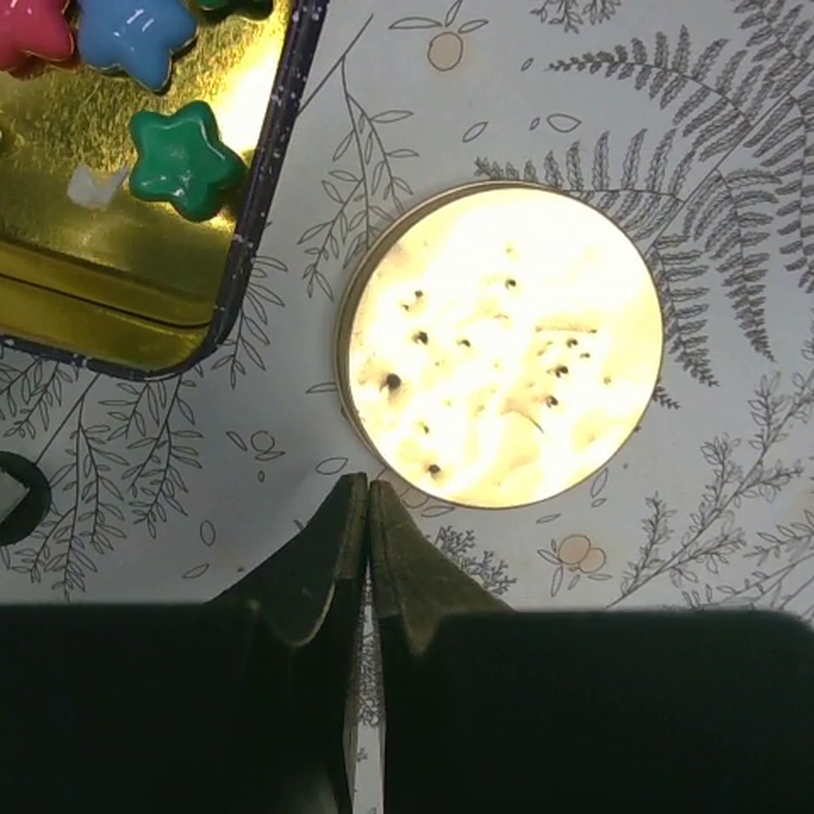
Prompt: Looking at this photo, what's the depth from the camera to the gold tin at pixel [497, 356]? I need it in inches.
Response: 7 inches

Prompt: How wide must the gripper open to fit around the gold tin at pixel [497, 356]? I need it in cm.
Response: 8 centimetres

